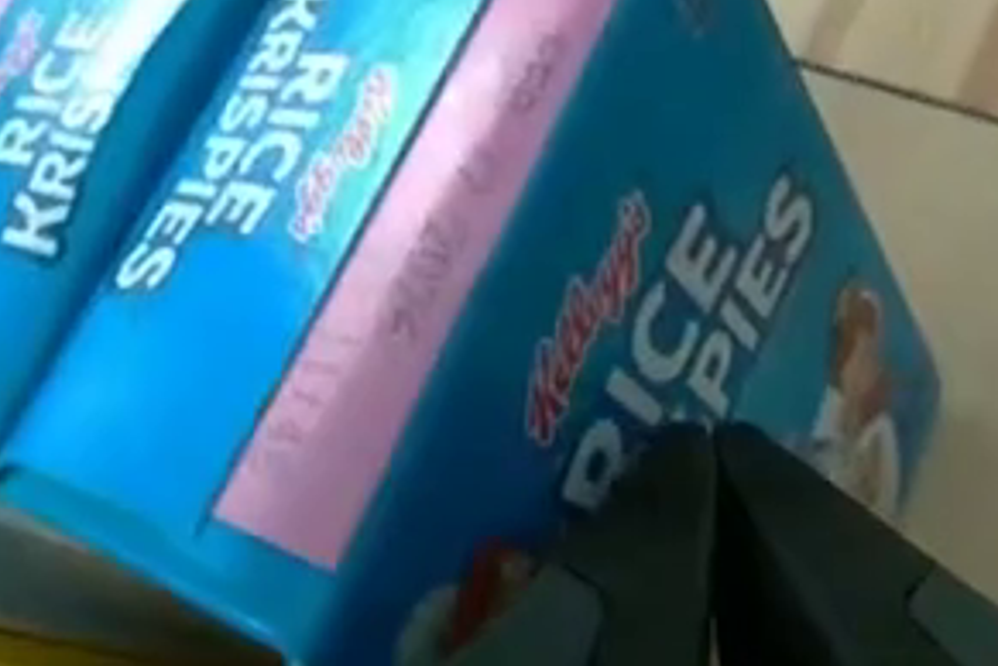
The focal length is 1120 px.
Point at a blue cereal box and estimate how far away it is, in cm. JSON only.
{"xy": [499, 245], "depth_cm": 8.5}
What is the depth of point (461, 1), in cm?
9.5
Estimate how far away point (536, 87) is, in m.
0.089
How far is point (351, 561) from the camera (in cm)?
7.7
